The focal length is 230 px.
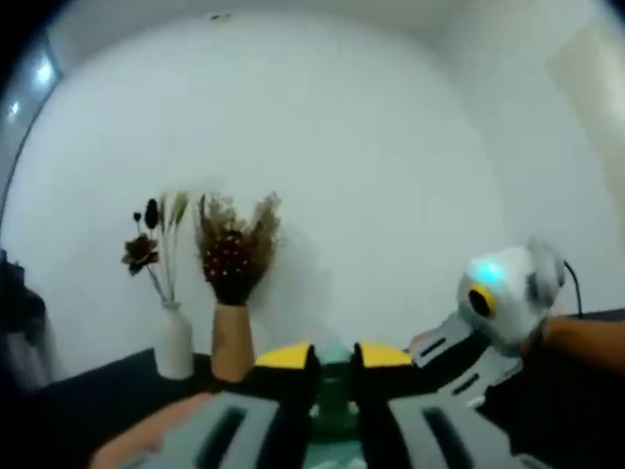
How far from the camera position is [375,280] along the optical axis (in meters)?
0.553

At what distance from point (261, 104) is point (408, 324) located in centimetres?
78.8

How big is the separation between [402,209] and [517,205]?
54.7cm

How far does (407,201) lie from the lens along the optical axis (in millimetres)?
622

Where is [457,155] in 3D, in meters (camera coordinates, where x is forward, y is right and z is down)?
(0.716, 0.555, -0.313)

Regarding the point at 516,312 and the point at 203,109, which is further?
the point at 203,109

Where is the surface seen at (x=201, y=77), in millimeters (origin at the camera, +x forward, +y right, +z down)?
(633, -440, -587)

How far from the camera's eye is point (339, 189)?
0.597 metres

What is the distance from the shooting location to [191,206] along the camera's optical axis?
527mm

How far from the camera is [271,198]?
1.615ft

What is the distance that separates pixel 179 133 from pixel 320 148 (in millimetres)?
446

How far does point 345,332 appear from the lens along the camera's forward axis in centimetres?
51.2

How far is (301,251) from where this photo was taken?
1.786 feet

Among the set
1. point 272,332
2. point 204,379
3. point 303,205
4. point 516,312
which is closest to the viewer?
point 516,312

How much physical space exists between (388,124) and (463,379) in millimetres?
766

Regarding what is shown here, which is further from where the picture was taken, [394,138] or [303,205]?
[394,138]

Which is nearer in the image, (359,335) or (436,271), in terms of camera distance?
(359,335)

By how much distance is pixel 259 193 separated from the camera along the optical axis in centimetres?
56.2

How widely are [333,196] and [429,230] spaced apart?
0.305m

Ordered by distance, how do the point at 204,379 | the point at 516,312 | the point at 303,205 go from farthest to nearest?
the point at 303,205 > the point at 204,379 > the point at 516,312

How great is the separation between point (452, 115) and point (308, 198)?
80.4 centimetres

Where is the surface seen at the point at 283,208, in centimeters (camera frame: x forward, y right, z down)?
(56.3, -7.3, -6.6)

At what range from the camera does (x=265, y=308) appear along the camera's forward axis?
50.1 centimetres
